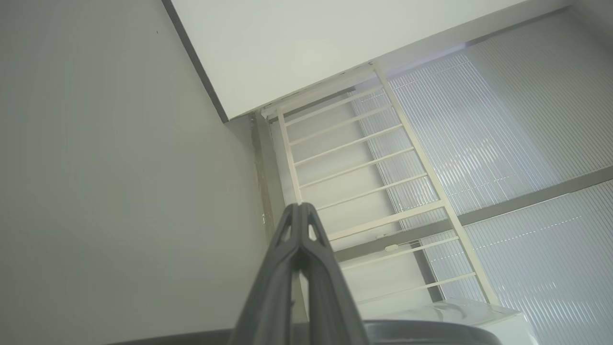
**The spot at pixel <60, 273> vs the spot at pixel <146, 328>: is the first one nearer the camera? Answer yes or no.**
Yes.

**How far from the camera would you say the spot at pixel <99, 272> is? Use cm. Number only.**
52.1

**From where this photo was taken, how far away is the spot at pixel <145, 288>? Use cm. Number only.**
61.6

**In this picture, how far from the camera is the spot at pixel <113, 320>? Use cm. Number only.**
51.1

